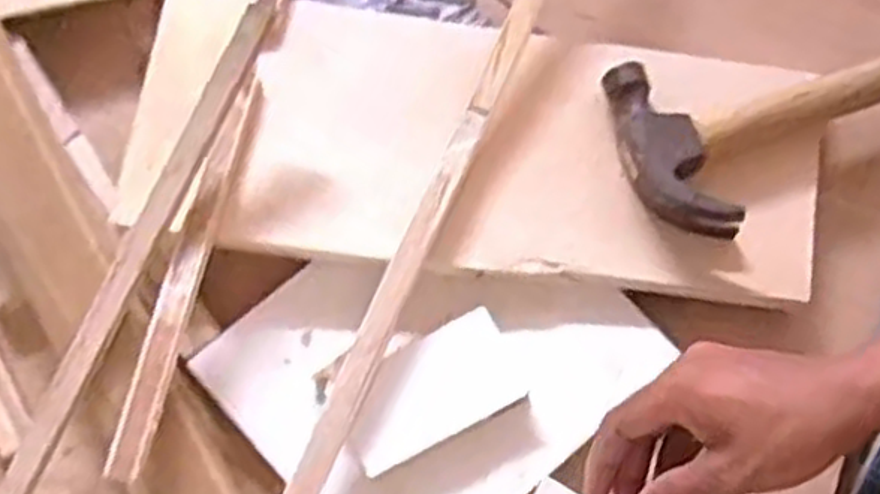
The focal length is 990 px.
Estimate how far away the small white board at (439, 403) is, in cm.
61.1
